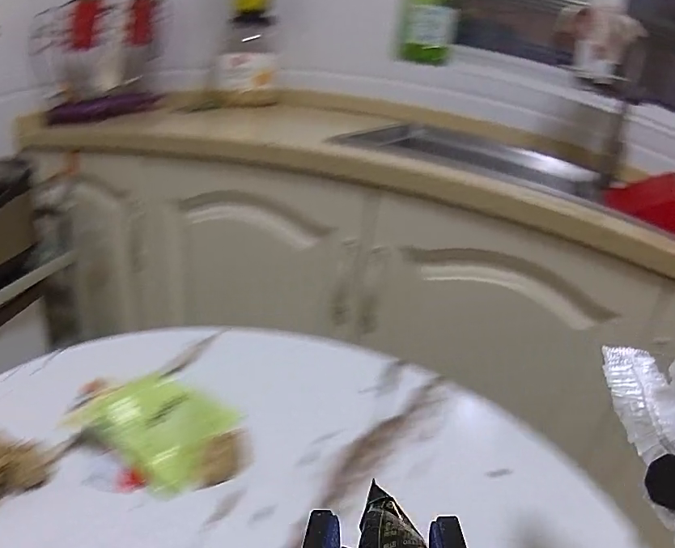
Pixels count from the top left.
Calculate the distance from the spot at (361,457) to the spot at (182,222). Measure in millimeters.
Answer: 755mm
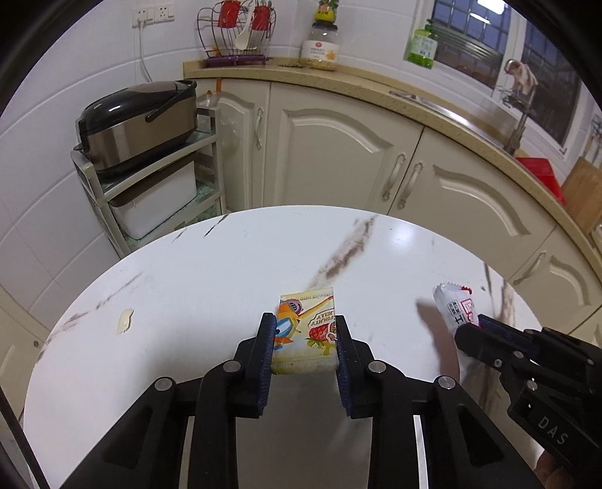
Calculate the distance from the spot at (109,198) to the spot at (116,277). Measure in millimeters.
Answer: 469mm
